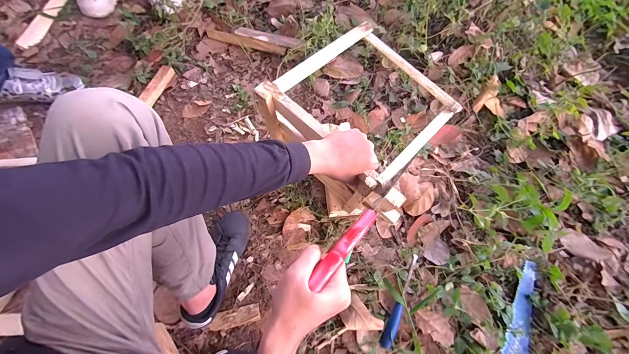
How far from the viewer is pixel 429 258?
0.712m

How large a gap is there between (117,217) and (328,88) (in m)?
0.714

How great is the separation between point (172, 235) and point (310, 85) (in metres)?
0.604

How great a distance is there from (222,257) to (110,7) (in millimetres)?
966

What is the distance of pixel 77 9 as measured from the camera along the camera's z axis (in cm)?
91.7

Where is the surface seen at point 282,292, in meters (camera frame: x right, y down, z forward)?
(-0.035, 0.124, 0.292)

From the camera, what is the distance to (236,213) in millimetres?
704

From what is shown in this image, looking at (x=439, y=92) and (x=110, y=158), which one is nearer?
(x=110, y=158)

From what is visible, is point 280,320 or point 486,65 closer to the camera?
point 280,320

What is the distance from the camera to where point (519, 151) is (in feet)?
2.750

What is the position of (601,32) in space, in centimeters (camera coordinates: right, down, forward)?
(122.3, -61.3, 115.2)

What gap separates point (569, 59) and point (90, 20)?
5.700 ft

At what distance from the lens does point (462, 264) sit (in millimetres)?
702

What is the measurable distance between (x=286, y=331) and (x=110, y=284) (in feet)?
0.851

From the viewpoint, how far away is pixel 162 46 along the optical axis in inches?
33.85

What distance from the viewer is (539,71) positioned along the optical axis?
0.950 meters

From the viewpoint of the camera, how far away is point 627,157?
0.878 metres

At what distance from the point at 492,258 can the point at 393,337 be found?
32.3cm

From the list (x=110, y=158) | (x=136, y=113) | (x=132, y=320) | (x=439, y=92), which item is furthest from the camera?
(x=439, y=92)

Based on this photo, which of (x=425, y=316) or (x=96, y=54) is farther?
(x=96, y=54)

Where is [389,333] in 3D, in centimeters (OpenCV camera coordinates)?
(17.7, 36.9, 64.0)

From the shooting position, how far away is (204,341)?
2.049 feet

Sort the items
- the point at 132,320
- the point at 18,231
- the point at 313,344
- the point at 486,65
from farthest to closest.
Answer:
the point at 486,65
the point at 313,344
the point at 132,320
the point at 18,231
